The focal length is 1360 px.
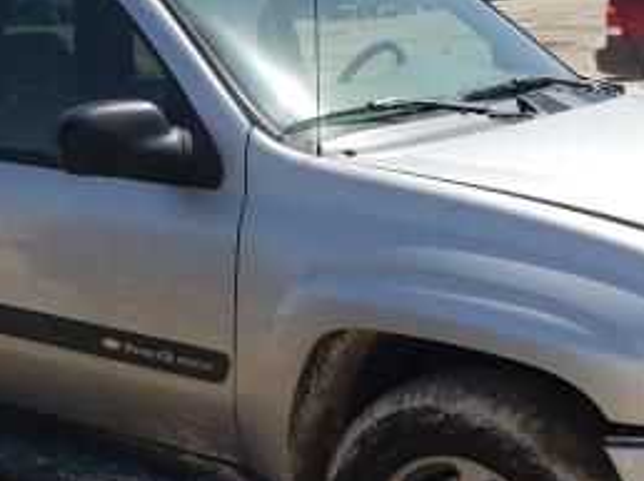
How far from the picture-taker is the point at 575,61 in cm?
1767

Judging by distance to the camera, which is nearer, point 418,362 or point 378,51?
point 418,362

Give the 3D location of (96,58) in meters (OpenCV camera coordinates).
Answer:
(-0.61, -0.49, 3.73)

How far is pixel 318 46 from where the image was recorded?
3.64 meters

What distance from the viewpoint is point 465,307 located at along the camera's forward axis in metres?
2.86

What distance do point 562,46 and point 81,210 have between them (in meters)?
17.2

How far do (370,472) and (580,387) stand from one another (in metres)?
0.60

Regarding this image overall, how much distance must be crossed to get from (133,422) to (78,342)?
263 millimetres

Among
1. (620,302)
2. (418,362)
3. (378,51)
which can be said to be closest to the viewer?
(620,302)

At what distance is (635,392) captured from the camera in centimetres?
264

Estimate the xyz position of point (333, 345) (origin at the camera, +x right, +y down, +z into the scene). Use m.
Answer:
(0.03, 0.25, 3.18)

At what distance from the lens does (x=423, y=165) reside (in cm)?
317

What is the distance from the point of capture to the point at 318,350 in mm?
3199

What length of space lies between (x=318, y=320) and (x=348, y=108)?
67 centimetres

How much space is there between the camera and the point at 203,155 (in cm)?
334

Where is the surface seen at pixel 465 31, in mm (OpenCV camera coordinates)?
(444, -645, 4267)

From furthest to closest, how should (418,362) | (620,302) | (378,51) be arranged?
(378,51) → (418,362) → (620,302)

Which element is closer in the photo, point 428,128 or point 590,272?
point 590,272

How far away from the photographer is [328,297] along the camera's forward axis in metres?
3.08

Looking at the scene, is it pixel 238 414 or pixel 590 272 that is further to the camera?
pixel 238 414

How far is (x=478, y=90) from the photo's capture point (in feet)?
12.7

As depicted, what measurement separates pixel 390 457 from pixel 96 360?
0.98 m

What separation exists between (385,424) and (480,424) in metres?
0.26
